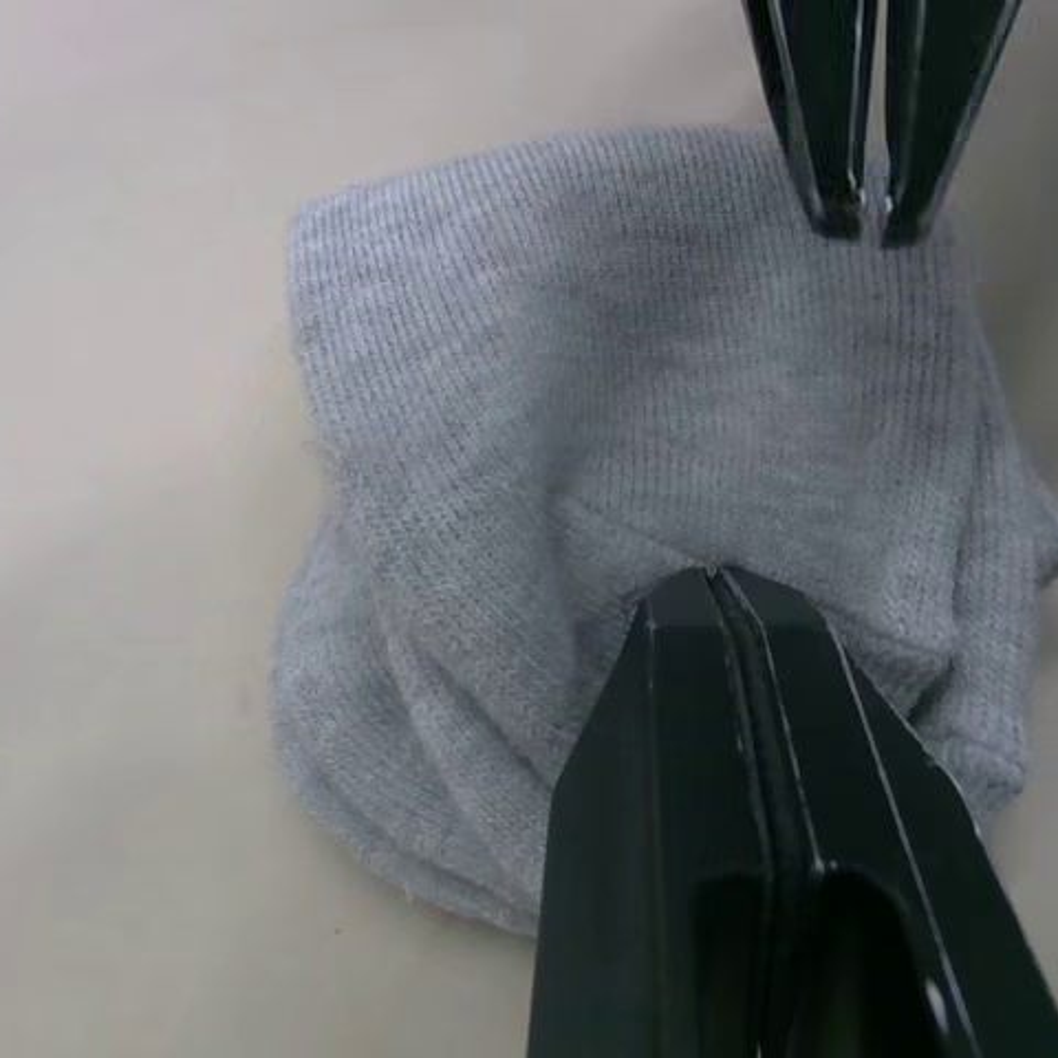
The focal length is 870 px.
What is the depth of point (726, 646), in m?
0.074
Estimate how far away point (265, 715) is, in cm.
9.5
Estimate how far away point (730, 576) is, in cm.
8.6
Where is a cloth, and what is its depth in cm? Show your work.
Pixel: (596, 369)
Edge pixels: (286, 597), (1008, 419)
Apparent size = √((1008 − 286)² + (597 − 419)²) = 744 px
Physical size ≈ 8.5 cm
Depth = focal length × physical size / apparent size = 870 × 8.5 / 744 = 9.9 cm
